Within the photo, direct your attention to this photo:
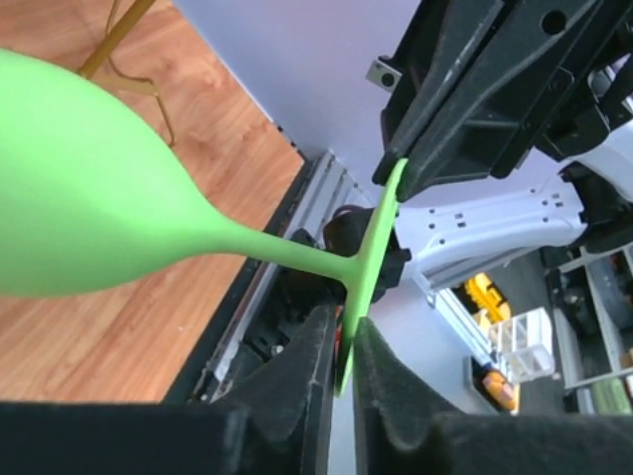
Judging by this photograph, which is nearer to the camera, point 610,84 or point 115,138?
point 115,138

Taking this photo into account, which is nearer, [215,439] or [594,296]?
[215,439]

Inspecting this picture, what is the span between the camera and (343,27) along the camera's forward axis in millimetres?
723

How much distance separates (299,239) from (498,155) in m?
0.44

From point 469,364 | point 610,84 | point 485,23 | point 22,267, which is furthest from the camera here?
point 469,364

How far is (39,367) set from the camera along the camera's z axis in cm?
35.7

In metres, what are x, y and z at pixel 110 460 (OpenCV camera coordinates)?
(-0.013, 0.014, 0.032)

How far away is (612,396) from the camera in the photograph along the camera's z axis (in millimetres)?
3950

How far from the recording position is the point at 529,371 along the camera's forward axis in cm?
221.2

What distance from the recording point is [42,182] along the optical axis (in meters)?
0.12

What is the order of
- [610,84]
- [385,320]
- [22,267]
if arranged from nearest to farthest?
[22,267] < [610,84] < [385,320]

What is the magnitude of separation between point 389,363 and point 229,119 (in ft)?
1.97

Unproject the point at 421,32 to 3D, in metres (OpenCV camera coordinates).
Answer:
(0.045, -0.087, 0.223)

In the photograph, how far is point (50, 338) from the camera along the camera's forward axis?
0.37m

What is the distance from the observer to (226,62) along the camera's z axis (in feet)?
2.58

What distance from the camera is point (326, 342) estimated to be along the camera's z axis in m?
0.11

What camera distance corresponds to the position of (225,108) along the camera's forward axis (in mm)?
665

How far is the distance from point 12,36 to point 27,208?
43.7cm

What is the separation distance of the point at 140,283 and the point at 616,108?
38.4 cm

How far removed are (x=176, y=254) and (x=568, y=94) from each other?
166mm

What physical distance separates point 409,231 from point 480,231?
7.0 cm

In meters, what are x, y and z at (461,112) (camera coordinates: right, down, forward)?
(0.046, -0.039, 0.162)

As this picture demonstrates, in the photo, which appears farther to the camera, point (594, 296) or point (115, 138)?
point (594, 296)
